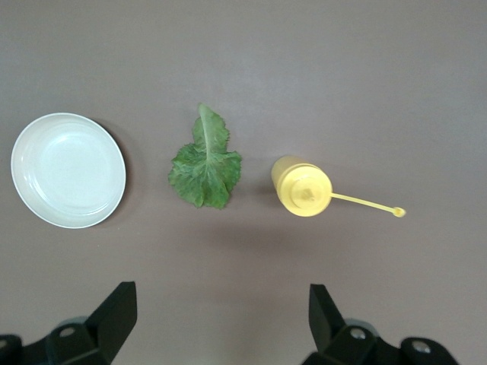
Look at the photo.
* **width of the green lettuce leaf at (x=205, y=168) in scene (centimetres):** 11.2
* **the cream-white plate at (x=68, y=171)/the yellow squeeze bottle at (x=302, y=188) closer to camera:** yellow squeeze bottle
* **camera-to-green lettuce leaf at (x=205, y=168) distance (centimetres):** 49.5
